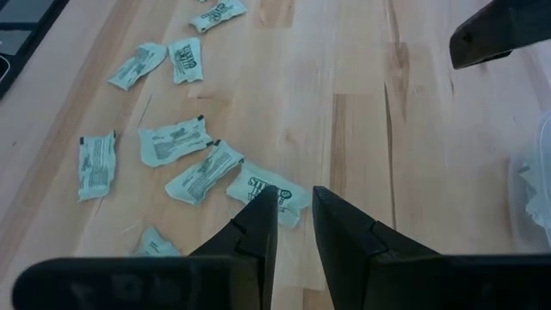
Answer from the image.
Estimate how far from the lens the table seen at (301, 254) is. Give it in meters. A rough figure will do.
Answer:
That's 0.19 meters.
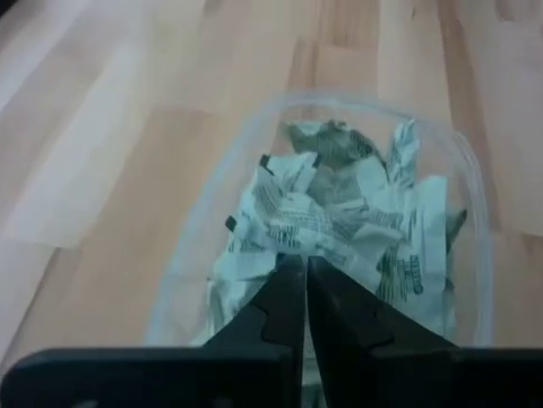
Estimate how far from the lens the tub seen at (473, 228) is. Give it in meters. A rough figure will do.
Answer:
That's 0.18 meters.
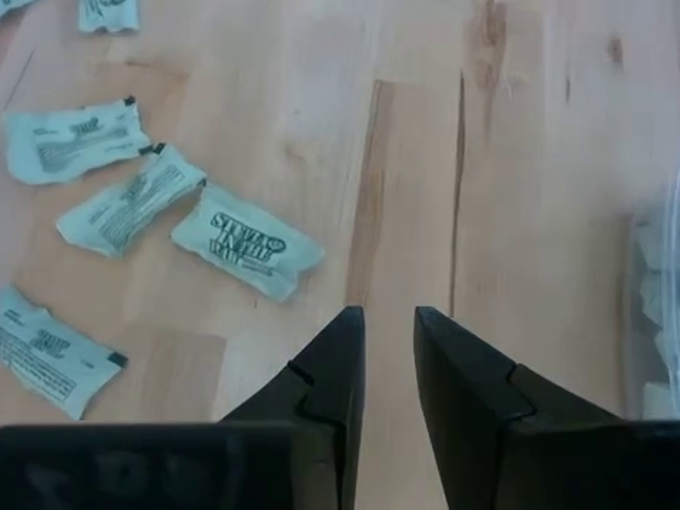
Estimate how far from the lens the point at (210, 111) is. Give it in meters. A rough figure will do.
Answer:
That's 0.22 meters.
